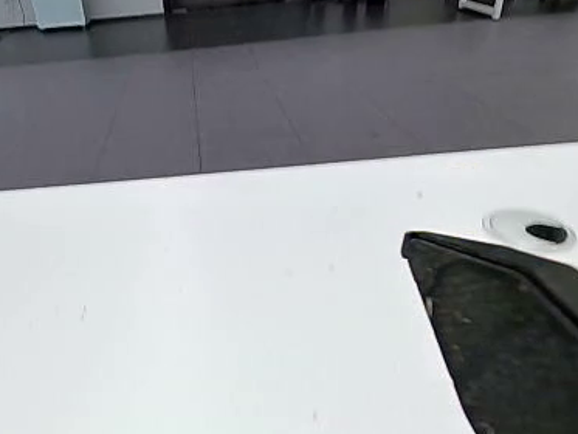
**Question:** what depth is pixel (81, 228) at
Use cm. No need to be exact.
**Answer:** approximately 41 centimeters

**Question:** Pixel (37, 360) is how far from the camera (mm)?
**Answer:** approximately 275 millimeters

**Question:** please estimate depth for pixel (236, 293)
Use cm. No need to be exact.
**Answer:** approximately 34 centimeters

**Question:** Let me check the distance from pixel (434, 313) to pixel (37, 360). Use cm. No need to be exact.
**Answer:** approximately 27 centimeters

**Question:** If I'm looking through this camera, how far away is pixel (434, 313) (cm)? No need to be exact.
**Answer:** approximately 9 centimeters

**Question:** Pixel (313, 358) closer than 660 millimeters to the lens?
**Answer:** yes

